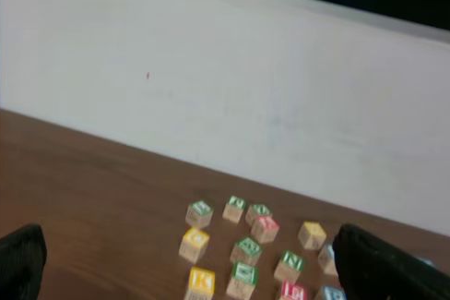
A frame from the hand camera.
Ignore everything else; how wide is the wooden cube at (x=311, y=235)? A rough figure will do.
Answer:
0.04 meters
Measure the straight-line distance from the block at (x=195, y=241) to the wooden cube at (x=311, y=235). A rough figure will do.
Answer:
0.21 meters
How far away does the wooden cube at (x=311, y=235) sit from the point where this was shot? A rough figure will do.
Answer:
0.49 meters
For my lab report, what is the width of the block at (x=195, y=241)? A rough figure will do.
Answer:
0.03 meters
